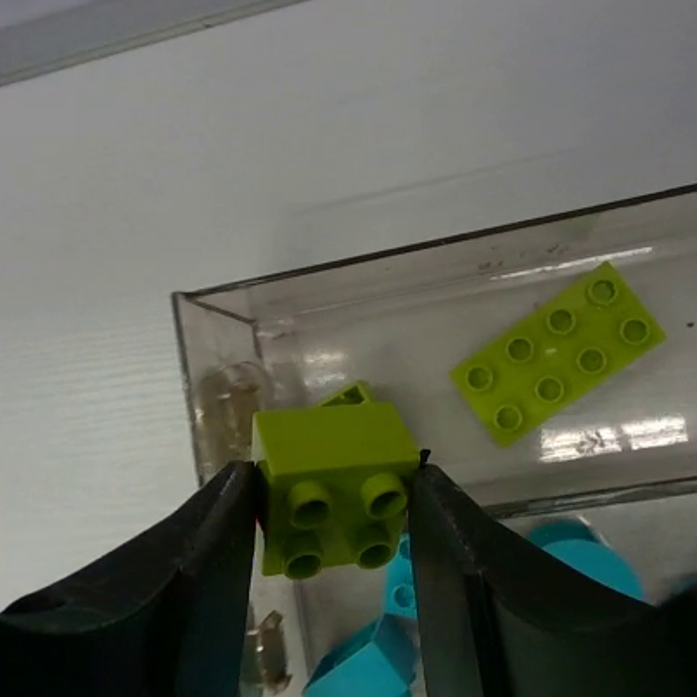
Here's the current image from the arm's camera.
If the image were rotated 180 degrees in its own plane, which side of the lime green brick @ (592, 329) would the lime-green brick @ (339, 464) be on, left or right?
1. right 2. left

1

Moving a pointer leftward across the image, is the lime-green brick @ (339, 464) reached after the lime green brick @ (592, 329)?
1. no 2. yes

2

